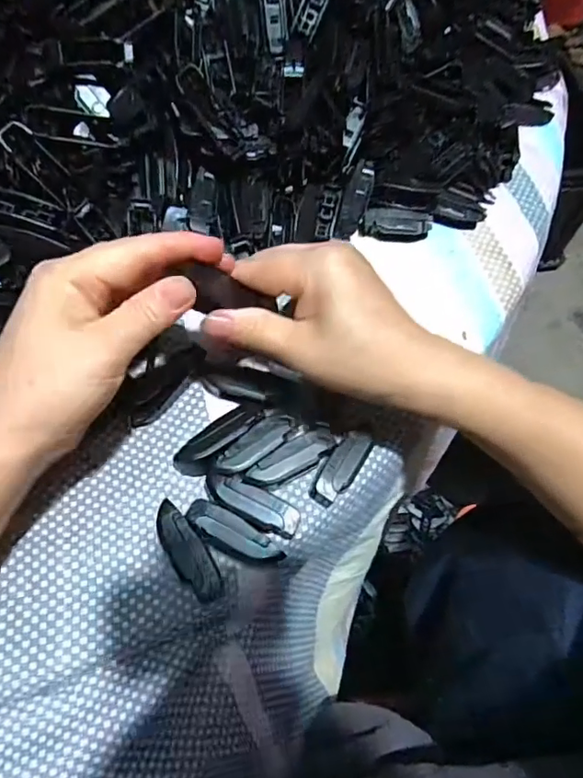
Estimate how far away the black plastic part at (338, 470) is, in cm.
29.0
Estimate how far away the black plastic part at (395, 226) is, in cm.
37.3
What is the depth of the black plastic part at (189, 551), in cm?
27.2
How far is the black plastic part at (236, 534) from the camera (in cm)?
27.4
